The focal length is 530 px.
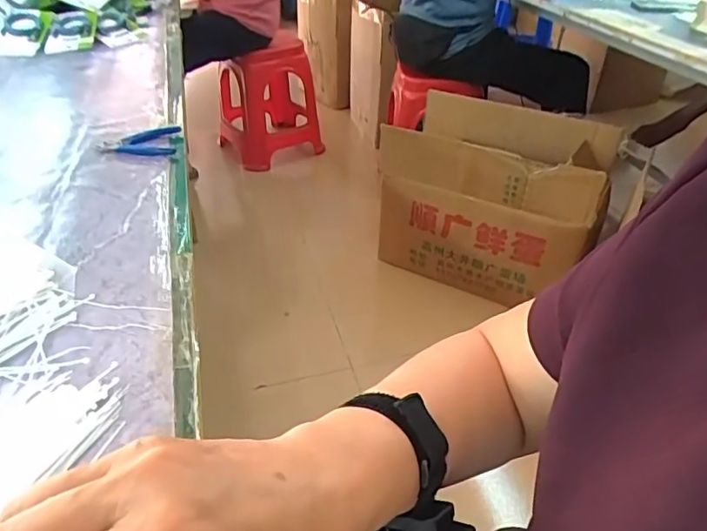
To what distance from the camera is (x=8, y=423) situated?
40.2cm

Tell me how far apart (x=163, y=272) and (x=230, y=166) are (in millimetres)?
2027

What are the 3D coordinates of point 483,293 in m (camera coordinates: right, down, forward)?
(0.402, 0.088, 1.655)

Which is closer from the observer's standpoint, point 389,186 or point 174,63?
point 174,63

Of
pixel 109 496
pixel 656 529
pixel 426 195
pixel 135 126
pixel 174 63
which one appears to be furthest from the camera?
pixel 426 195

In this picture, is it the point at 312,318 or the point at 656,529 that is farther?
the point at 312,318

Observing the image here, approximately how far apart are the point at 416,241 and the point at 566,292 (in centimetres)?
132.7

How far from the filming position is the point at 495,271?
5.050 feet

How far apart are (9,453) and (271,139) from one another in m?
1.876

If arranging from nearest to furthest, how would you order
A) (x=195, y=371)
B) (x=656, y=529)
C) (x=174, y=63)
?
(x=656, y=529)
(x=195, y=371)
(x=174, y=63)

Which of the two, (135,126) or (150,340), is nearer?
(150,340)

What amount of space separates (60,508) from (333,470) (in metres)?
0.099

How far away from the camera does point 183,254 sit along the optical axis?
582 millimetres

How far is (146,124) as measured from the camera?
2.739 feet

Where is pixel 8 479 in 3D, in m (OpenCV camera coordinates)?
(-0.238, 0.147, 0.368)

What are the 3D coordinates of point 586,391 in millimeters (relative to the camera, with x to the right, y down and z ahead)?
(102, 55, 234)

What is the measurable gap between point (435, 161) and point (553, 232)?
36.4 cm

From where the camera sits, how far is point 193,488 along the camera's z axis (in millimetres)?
171

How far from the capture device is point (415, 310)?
1.827 metres

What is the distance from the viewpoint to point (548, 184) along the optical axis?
1.346 meters

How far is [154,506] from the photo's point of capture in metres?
0.161

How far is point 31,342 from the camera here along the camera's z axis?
0.464 m

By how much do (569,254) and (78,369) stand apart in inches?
49.83
